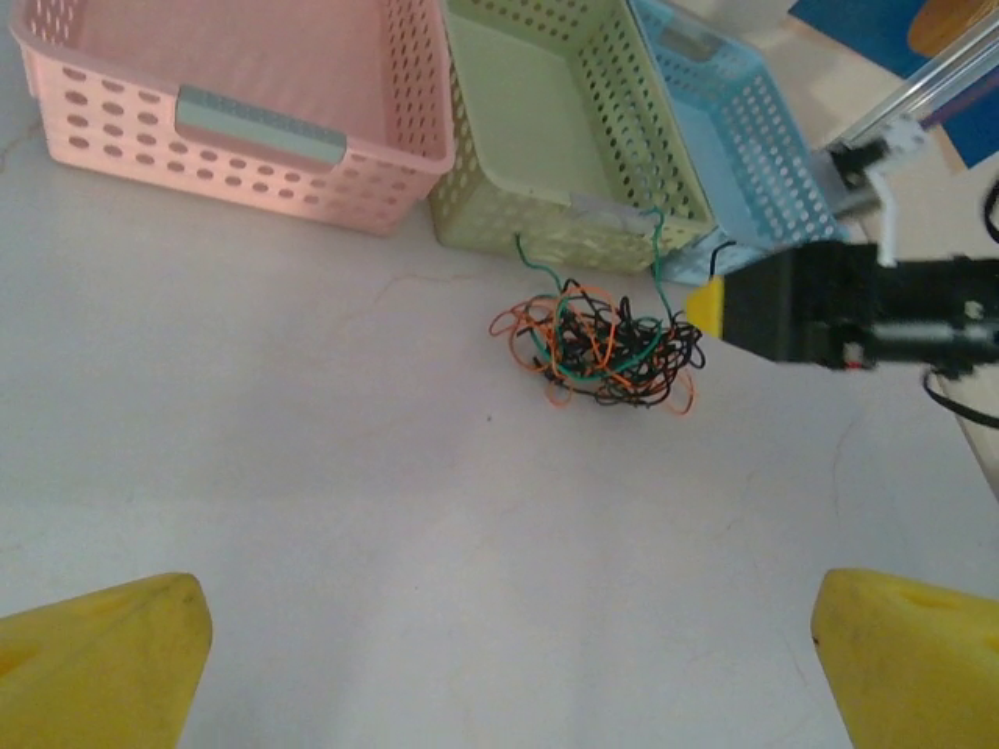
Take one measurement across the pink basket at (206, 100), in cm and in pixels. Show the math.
Physical span: about 20.8 cm
Opposite edges: (42, 117), (451, 117)
Span in pixels = 451 - 42 = 409 px
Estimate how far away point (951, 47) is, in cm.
74.8
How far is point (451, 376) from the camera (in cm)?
39.2
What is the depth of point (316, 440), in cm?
33.0
